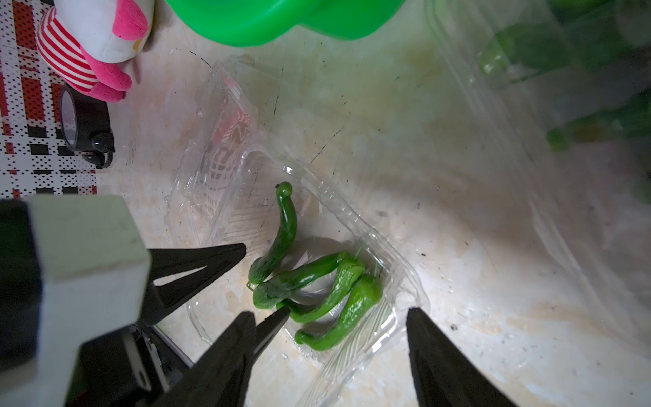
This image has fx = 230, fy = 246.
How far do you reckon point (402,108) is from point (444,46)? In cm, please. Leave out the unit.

3.7

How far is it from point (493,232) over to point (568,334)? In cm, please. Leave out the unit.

5.7

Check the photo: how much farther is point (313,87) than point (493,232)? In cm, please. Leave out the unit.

5.2

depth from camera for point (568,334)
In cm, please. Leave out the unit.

11.6

